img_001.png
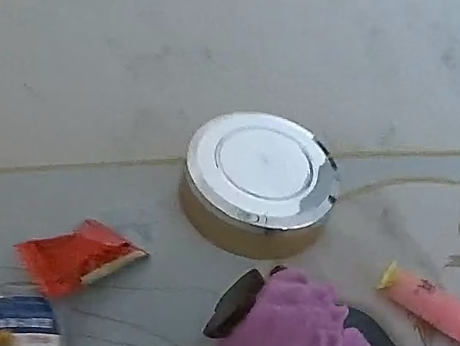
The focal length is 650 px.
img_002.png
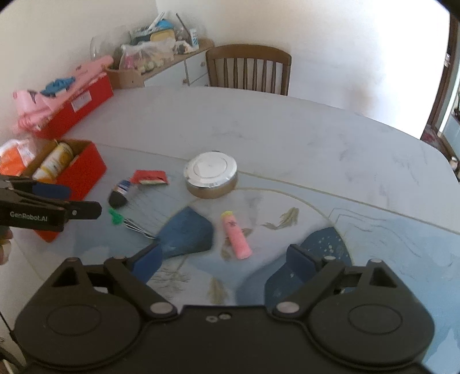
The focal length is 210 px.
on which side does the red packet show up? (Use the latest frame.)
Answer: left
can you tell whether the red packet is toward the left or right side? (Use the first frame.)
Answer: left
